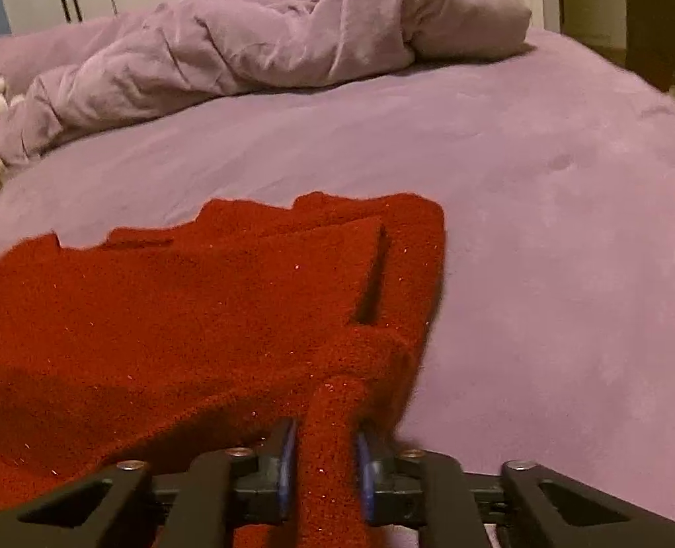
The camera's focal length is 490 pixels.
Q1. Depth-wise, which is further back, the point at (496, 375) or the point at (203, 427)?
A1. The point at (496, 375)

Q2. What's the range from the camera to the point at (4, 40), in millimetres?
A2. 1011 millimetres

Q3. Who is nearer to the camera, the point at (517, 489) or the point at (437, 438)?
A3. The point at (517, 489)

